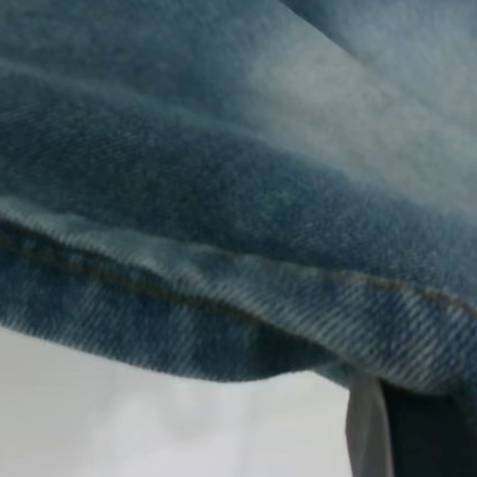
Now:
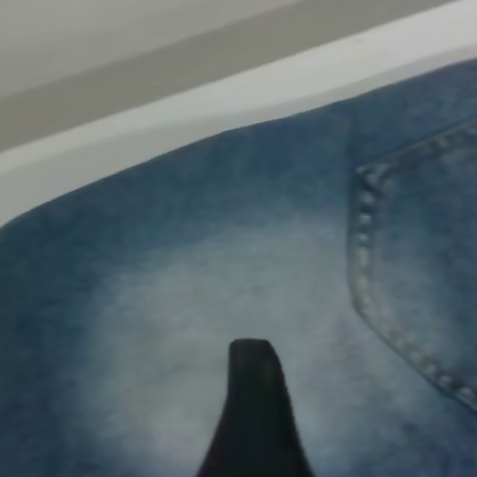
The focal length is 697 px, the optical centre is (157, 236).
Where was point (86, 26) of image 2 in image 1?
out of view
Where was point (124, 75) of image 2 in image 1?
out of view
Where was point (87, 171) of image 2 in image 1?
out of view
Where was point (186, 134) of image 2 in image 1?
out of view
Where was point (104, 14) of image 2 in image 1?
out of view
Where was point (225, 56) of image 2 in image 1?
out of view
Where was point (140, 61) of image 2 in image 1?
out of view
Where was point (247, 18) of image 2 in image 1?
out of view
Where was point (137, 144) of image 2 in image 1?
out of view
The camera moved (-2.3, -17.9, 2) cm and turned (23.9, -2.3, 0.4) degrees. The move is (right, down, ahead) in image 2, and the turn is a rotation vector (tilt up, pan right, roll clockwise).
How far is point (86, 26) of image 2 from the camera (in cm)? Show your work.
In image 1: out of view, so can't triangulate
Depth ≈ 32.2 cm
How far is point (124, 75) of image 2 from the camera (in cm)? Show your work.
In image 1: out of view, so can't triangulate
Depth ≈ 32.5 cm
